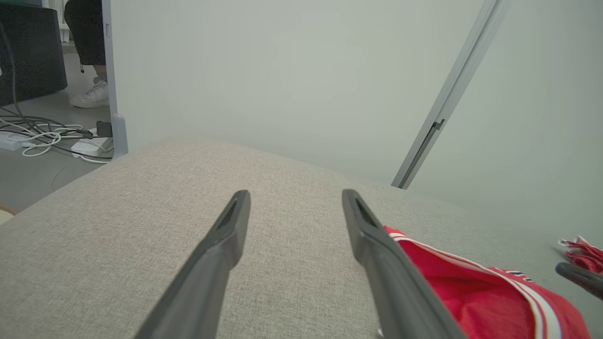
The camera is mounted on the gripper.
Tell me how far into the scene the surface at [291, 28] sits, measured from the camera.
The camera is 60.0 cm from the surface at [291, 28].
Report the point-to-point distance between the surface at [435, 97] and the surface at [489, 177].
Approximately 34.9 cm.
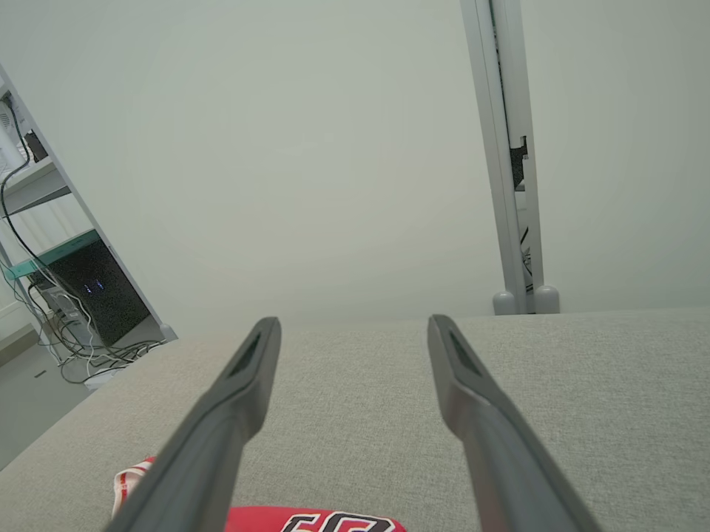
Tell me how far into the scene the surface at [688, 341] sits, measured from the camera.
The camera is 28.7 cm from the surface at [688, 341].
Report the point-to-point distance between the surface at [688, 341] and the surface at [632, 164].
Approximately 32.5 cm.
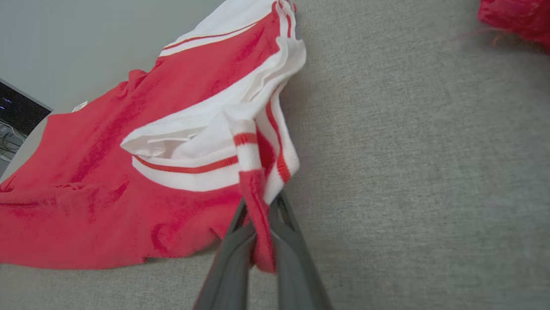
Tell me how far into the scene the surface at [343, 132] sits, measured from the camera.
The camera is 13.6 cm from the surface at [343, 132].
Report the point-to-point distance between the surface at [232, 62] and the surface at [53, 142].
Approximately 27.6 cm.
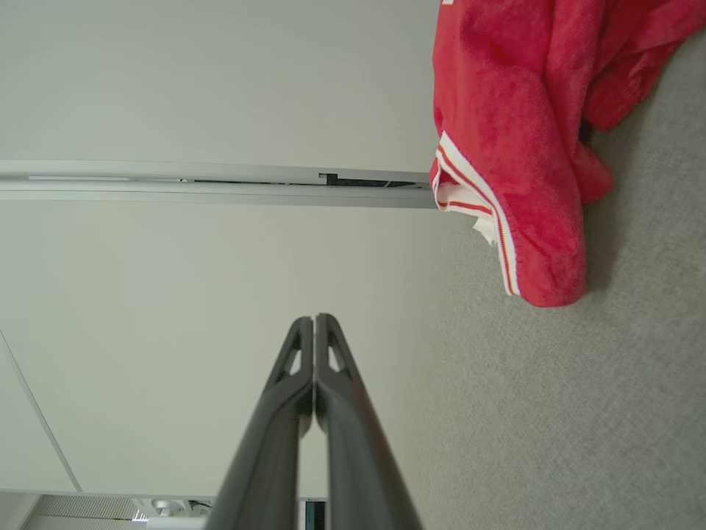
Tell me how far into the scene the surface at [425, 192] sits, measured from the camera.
The camera is 69.7 cm from the surface at [425, 192].
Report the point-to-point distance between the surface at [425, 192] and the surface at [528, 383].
Approximately 52.2 cm.
